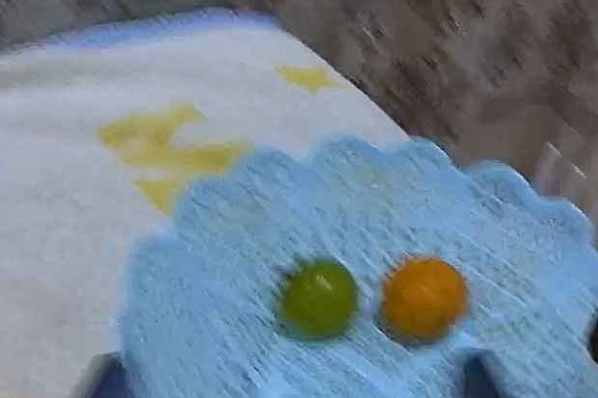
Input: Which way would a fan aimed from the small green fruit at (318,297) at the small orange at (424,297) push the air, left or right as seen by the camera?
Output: Right
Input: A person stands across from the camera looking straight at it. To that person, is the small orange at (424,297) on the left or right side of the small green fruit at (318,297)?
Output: Left
